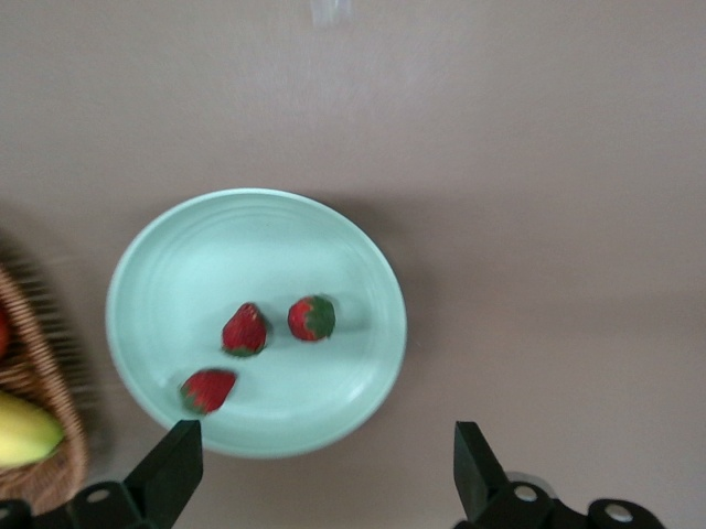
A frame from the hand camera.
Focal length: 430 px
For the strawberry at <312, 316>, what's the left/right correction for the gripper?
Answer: left by 0.018 m
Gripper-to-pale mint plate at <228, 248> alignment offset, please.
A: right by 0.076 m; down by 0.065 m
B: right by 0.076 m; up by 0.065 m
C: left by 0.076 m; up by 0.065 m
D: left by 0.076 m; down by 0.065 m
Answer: C
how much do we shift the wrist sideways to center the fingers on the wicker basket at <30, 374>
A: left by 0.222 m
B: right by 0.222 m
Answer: A
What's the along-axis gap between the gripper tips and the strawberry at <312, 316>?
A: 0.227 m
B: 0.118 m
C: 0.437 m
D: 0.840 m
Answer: B
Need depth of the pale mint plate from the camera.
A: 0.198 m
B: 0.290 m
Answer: B
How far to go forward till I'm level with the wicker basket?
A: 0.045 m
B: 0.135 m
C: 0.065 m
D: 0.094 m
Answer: B
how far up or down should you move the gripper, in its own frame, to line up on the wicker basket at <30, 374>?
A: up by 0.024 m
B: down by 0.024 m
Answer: B
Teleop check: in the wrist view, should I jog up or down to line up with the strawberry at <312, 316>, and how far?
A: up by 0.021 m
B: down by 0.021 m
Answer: A
